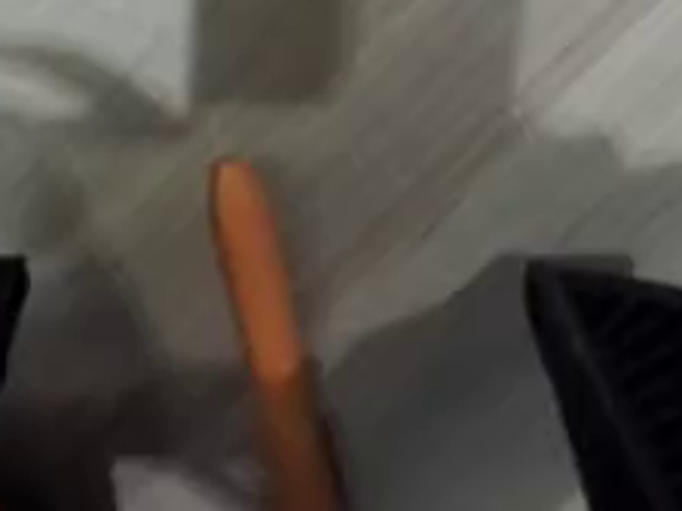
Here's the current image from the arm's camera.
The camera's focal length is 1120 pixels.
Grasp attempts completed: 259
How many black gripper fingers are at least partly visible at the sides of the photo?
Two gripper fingers.
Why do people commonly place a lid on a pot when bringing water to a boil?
A lid retains heat and steam, so the water boils sooner.
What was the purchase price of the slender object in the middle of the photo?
Its purchase price cannot be determined from the photo.
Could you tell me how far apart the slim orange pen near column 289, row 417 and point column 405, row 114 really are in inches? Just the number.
2.5
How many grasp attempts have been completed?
259 grasp attempts.
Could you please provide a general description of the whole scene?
A slender orange object lies on or above a pale greyish surface with faint diagonal streaks. Dark shadows fall across the surface, and parts of a black gripper appear at the left and right edges. The image is rather blurry.
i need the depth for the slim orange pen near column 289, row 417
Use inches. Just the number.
8.6
